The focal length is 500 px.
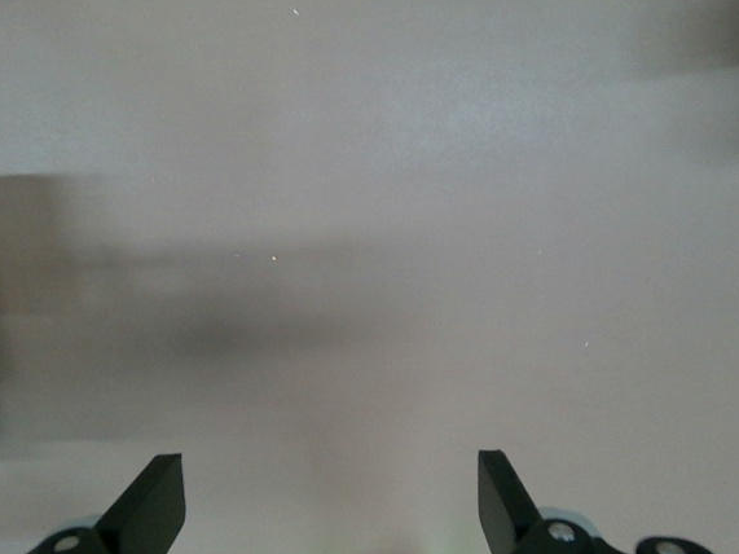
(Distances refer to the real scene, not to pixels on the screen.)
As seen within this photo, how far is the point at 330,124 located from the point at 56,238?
1.205 ft

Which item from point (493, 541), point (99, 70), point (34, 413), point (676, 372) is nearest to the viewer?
point (493, 541)

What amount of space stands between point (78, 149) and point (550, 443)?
0.682m

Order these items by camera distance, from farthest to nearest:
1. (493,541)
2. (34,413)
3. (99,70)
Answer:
1. (34,413)
2. (99,70)
3. (493,541)

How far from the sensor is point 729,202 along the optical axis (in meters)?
0.563

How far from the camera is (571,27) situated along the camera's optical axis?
0.533 meters

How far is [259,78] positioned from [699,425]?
2.216 feet

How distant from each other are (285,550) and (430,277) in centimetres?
43.5

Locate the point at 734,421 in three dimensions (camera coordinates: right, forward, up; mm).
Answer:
(452, 619, -179)

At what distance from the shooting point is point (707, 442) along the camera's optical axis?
626mm

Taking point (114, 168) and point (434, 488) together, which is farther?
point (434, 488)

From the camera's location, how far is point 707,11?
0.523 metres

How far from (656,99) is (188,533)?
31.74 inches

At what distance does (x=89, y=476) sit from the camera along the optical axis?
0.680 meters

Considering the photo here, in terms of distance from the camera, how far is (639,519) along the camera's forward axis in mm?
654

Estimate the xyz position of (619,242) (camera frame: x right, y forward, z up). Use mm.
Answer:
(288, 579, 40)

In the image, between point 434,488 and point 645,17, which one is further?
point 434,488

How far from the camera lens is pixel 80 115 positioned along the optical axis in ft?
1.890

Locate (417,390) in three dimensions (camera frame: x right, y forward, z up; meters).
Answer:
(0.060, 0.630, -0.142)

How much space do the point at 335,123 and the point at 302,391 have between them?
331 mm

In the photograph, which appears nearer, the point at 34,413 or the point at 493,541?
the point at 493,541

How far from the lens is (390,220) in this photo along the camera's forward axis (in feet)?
1.923

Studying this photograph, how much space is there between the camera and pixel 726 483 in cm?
63.7
